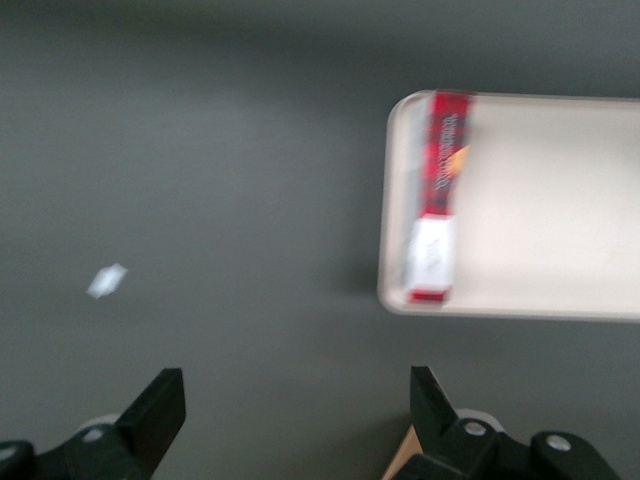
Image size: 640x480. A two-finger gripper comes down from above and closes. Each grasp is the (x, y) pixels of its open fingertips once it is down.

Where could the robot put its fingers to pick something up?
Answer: [[402, 201], [454, 204]]

